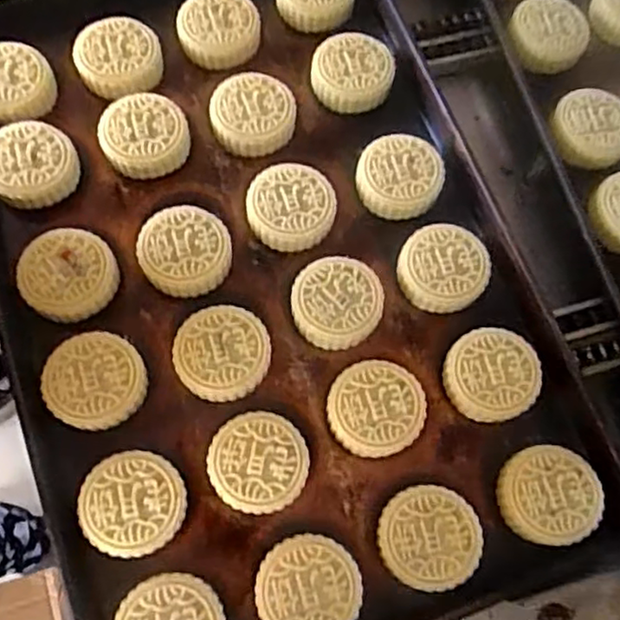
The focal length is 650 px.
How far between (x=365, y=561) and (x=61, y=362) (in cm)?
26.6

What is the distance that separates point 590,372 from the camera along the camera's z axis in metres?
0.54

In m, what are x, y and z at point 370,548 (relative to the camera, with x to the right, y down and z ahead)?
(0.044, 0.176, 0.476)

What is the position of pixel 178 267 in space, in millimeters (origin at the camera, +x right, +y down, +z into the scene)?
(-102, -33, 512)

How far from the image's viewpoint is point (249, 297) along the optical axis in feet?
1.77

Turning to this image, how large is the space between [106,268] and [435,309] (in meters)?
0.26

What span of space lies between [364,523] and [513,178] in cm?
34.7

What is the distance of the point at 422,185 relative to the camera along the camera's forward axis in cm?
55.1

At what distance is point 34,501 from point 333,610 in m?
0.91

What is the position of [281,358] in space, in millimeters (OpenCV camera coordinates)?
(-22, 39, 517)

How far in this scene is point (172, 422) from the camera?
49.5cm

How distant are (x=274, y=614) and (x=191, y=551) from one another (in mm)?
78

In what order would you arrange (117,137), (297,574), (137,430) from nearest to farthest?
1. (297,574)
2. (137,430)
3. (117,137)

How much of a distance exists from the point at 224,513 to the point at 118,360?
0.14 m

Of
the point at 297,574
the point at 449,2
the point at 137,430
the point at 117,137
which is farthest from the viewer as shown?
the point at 449,2

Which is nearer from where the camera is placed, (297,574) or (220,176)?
(297,574)

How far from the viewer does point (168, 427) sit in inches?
19.44

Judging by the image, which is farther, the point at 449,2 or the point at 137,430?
the point at 449,2

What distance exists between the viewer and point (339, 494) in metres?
0.48

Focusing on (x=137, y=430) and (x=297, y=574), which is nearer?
(x=297, y=574)

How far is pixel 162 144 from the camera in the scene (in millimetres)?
549

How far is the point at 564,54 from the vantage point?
1.997 feet

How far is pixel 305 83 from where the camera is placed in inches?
23.24
